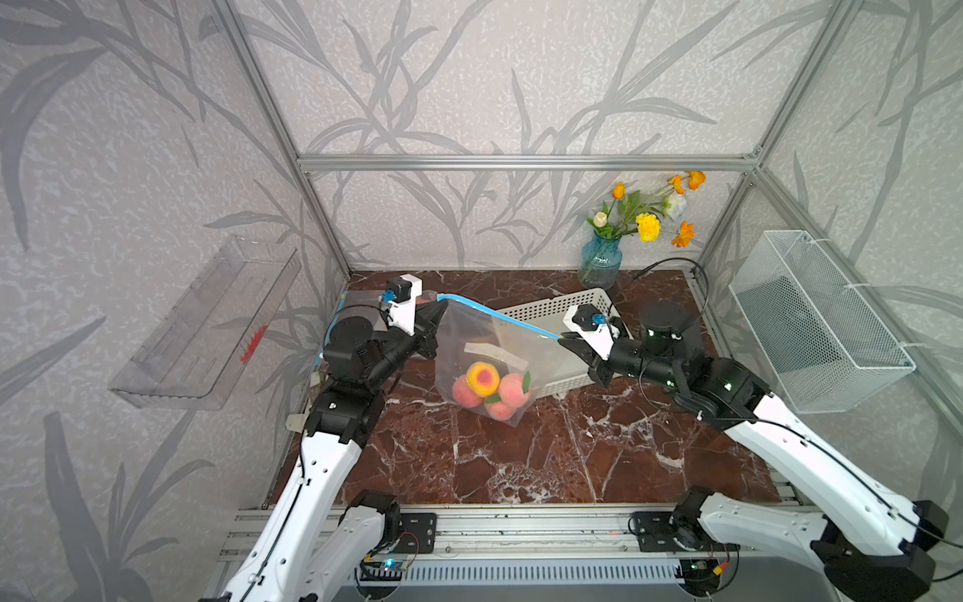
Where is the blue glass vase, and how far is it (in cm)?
(602, 258), 110.9 cm
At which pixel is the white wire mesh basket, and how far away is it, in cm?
(840, 359), 61.0 cm
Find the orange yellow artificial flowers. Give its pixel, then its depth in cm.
(641, 215), 95.0 cm
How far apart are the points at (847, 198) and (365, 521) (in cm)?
108.6
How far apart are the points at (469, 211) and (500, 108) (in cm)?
31.4
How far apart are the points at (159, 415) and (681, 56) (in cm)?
121.5
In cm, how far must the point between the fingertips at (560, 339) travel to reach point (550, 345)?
2.1
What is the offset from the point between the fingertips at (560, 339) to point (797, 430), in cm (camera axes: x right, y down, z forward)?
24.3, 8.4, -21.9
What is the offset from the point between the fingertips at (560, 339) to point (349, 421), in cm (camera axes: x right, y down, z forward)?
-30.4, 9.3, -15.7
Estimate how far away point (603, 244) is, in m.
1.108
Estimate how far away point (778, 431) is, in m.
0.426
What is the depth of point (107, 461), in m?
0.529
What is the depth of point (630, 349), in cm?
54.7
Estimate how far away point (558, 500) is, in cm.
79.5
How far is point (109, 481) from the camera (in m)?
0.535
